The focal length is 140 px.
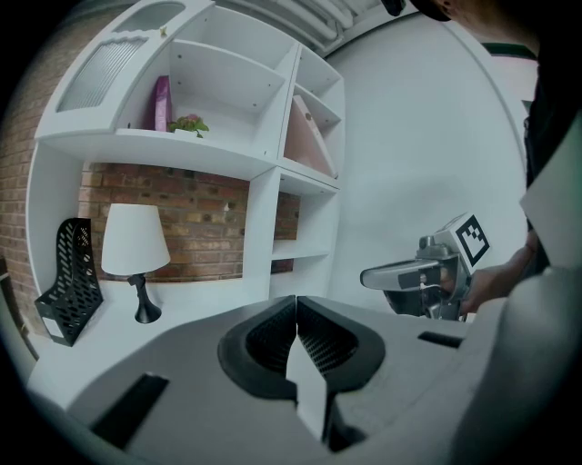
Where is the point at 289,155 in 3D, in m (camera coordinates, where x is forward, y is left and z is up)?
(0.536, 0.012, 0.320)

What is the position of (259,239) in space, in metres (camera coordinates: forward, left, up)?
(0.413, 0.101, -0.025)

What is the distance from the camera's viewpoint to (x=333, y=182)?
19.11 inches

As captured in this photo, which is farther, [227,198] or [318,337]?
[227,198]

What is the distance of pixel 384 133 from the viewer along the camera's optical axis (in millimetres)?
514

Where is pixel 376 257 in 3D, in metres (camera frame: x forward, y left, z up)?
(0.558, -0.382, -0.119)

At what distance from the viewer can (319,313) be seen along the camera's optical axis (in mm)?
76

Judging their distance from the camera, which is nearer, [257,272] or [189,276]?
[257,272]

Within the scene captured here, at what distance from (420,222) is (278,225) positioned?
655 millimetres

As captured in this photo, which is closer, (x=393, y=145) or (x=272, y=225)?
(x=272, y=225)

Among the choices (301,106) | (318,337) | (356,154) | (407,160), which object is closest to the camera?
(318,337)

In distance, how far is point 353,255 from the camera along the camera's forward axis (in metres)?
0.649

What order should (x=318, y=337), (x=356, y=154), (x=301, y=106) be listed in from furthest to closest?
(x=356, y=154) → (x=301, y=106) → (x=318, y=337)

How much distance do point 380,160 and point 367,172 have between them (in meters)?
0.084

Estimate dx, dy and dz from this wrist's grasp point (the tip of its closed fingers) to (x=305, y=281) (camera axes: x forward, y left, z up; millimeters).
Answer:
(524, -53, -191)

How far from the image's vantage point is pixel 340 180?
0.512m

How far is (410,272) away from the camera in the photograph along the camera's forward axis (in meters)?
0.131

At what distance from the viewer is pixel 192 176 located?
0.461m

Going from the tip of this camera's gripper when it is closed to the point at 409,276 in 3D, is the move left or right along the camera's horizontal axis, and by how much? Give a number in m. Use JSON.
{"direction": "right", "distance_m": 0.133}

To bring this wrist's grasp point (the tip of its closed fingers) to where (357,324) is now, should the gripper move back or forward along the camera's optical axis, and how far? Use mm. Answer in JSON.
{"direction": "back", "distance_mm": 55}

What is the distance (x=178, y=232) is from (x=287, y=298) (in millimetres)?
582

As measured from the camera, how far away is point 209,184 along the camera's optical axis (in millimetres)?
508

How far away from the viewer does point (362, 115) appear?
59.0cm

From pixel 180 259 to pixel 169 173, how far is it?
35.2 cm

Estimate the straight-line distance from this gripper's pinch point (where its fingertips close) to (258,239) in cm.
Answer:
32.7

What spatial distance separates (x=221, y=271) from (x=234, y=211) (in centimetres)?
28.5

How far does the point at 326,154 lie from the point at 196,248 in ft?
2.082
